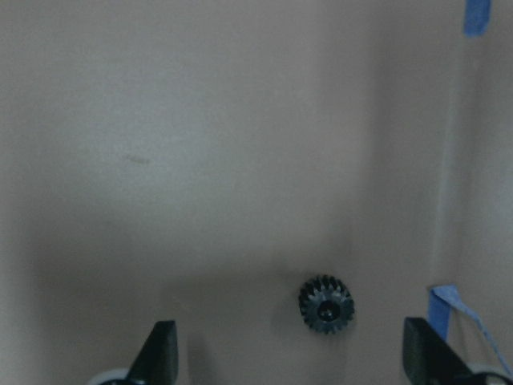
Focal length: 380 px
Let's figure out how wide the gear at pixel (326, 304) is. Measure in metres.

About 0.022 m

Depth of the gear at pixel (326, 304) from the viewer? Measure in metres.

About 0.163 m

